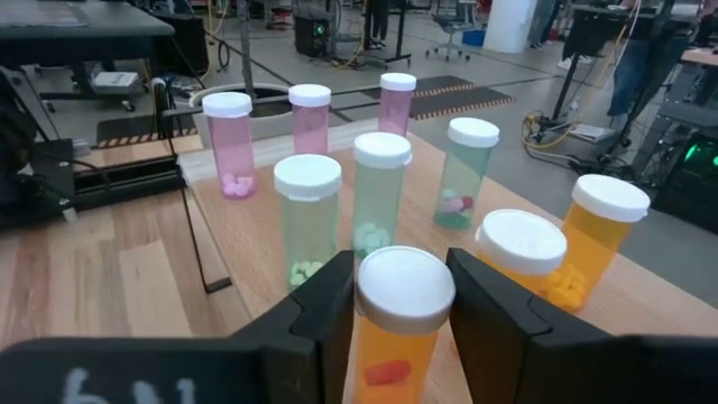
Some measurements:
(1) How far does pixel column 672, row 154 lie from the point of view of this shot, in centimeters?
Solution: 224 centimeters.
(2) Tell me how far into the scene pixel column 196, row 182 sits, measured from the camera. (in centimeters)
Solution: 24 centimeters.
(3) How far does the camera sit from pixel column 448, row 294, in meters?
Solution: 0.09 meters.
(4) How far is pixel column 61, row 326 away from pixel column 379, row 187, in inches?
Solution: 13 inches.
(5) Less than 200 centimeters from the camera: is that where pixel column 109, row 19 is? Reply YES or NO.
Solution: YES.
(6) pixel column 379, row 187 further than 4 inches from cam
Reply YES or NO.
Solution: YES.
